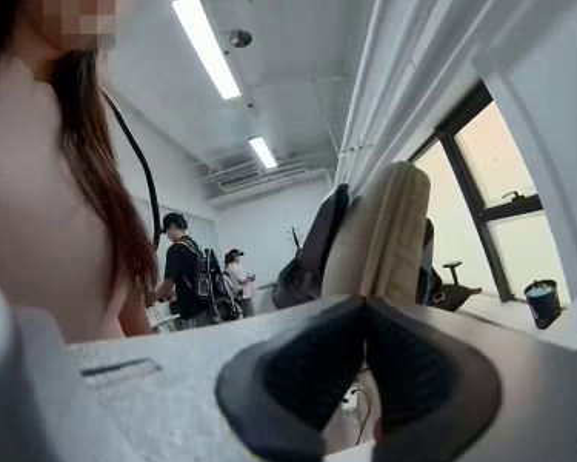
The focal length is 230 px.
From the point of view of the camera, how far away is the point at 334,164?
17.614 ft

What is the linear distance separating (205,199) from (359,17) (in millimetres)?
4819

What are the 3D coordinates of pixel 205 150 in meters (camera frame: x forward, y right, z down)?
(4.550, -1.699, -1.515)

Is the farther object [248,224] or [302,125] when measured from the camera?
[248,224]

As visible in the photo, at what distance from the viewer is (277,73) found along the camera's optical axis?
2.76m

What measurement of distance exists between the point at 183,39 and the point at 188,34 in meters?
0.72

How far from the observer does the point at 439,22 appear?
747 mm

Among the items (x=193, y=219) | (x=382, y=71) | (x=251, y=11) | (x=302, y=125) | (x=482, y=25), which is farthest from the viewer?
(x=193, y=219)

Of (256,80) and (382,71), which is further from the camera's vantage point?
(256,80)

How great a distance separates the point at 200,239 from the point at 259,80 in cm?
336.9

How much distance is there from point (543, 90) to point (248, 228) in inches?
223.46

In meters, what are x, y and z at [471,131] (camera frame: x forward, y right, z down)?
(1.358, 1.451, -0.779)

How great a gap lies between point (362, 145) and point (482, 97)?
4.900 ft

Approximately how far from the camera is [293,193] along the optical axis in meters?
5.71

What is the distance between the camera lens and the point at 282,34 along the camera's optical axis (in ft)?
6.94

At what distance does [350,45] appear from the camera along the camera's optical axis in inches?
86.63

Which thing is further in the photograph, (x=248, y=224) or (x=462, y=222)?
(x=248, y=224)

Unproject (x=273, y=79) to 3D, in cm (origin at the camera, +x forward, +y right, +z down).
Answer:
(287.2, -32.9, -205.1)

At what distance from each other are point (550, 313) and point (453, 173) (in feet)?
5.02

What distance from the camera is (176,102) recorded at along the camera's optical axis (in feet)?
9.95

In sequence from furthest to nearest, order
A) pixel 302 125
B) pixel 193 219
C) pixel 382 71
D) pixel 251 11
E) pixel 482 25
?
1. pixel 193 219
2. pixel 302 125
3. pixel 251 11
4. pixel 382 71
5. pixel 482 25

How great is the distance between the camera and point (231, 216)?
5.83m

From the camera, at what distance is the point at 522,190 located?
1052 mm
